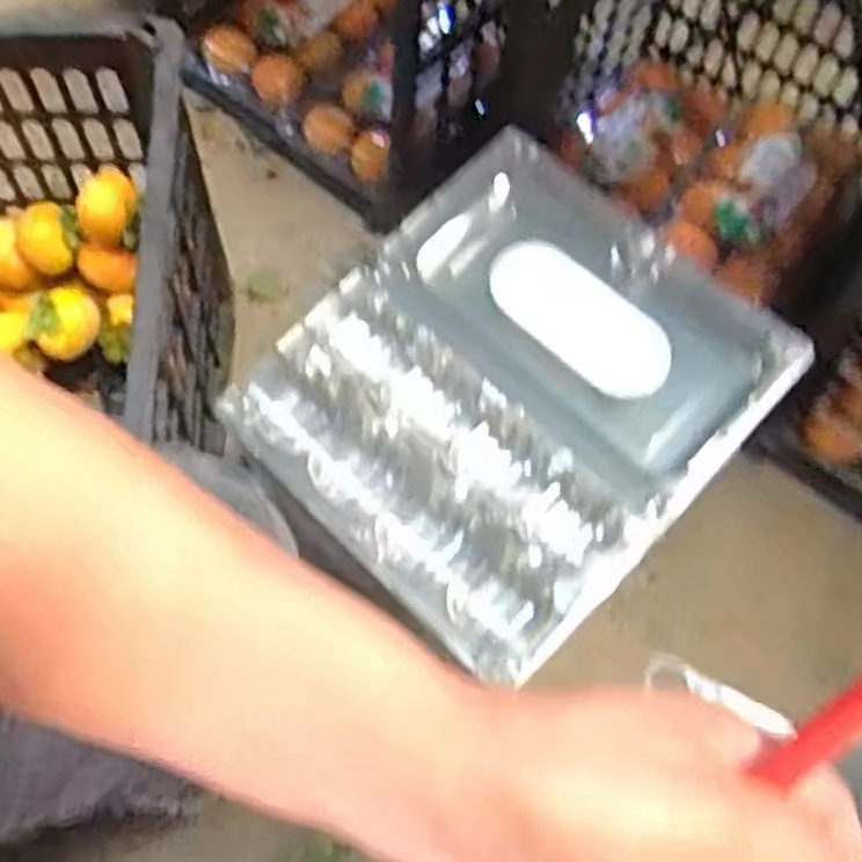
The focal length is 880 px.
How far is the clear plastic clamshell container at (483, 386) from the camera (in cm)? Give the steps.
Edges: (690, 262), (373, 579)
Actual size ~ 29.8 cm
Apparent size = sqrt((690 - 373)**2 + (579 - 262)**2) = 448 px
Depth = focal length * actual size / apparent size = 880 * 29.8 / 448 = 58.5 cm
